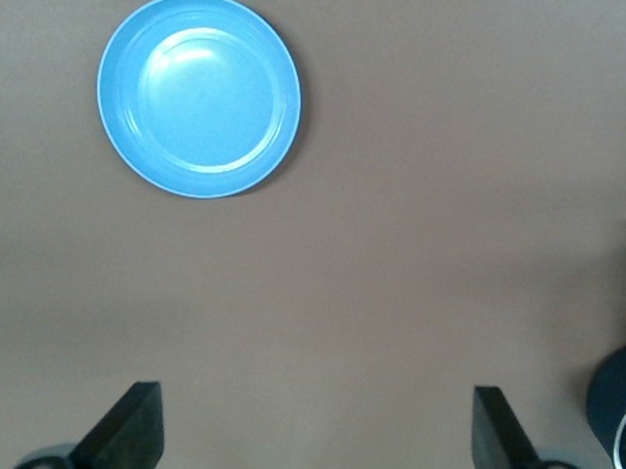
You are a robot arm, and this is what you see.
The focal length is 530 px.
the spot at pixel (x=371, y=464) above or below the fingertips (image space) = Below.
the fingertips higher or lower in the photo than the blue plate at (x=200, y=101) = Lower.
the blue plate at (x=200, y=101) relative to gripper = Left 0.146m, up 0.122m and forward 0.394m.
